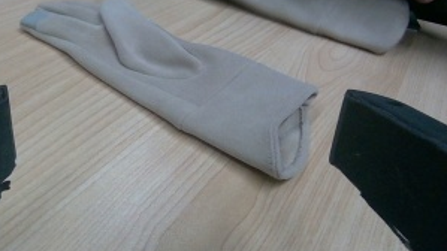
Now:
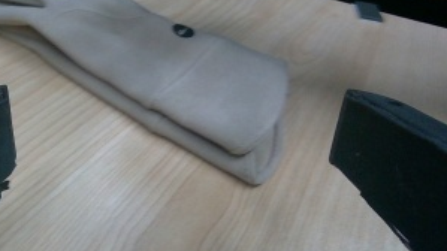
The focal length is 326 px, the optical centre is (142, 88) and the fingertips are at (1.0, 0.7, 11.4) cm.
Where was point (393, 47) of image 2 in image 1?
[430, 55]
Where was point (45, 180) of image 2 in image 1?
[74, 174]
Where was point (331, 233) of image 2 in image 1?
[358, 240]
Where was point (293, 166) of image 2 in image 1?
[320, 172]
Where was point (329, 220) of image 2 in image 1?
[356, 226]
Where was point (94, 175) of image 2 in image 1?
[122, 171]
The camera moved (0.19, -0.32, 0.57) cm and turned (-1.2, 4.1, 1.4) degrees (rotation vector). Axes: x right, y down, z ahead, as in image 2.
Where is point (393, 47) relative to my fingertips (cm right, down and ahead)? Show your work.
In image 1: (430, 55)
Lens distortion: small
With the camera's turn undone = (430, 55) rotated by (1.2, -4.1, -1.4) degrees = (391, 44)
Parallax in y = 44 - 47 = -3 px, too small to triangulate
Depth ≈ 27.4 cm
Right of the camera ≈ 21.4 cm
Down from the camera ≈ -3.5 cm
From the fingertips = (right, down, depth) - fingertips = (21.4, -3.5, 27.4) - (1.0, 0.7, 11.4) = (20.4, -4.2, 16.0) cm
If I closed now, would that point be between the fingertips? no
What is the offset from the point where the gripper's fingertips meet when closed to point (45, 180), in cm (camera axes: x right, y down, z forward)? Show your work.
In image 1: (74, 174)
Lens distortion: small
With the camera's turn undone = (74, 174) rotated by (1.2, -4.1, -1.4) degrees = (52, 170)
Parallax in y = 170 - 180 = -10 px
Pixels from centre = 170 - 88 = 82 px
Depth = (focal length · move down - pixels from centre · move ahead) / parallax = (326 · (-0.32) - 82 · 0.57) / (-10) = (-104.32 - 46.74) / (-10) = -151.06 / (-10) = 15.1 cm
Right of the camera = (x - centre x) · depth / focal length = (45 - 142) · 15.1 / 326 = -4.5 cm
Down from the camera = (y - centre y) · depth / focal length = (180 - 88) · 15.1 / 326 = 4.3 cm
From the fingertips = (right, down, depth) - fingertips = (-4.5, 4.3, 15.1) - (1.0, 0.7, 11.4) = (-5.5, 3.6, 3.7) cm
If I closed now, would that point be between the fingertips? no
